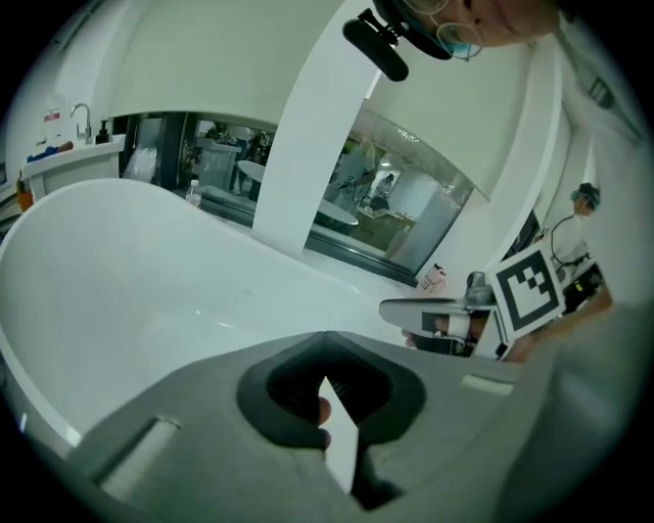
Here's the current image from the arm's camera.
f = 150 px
The surface at (x=392, y=230) appears at a camera distance of 95 centimeters.
The scene depth at the surface at (x=457, y=294) is 68 centimeters.
The surface at (x=435, y=347) is at a depth of 15 centimeters.
Measured from the camera, the surface at (x=445, y=257) is 82 centimeters away.
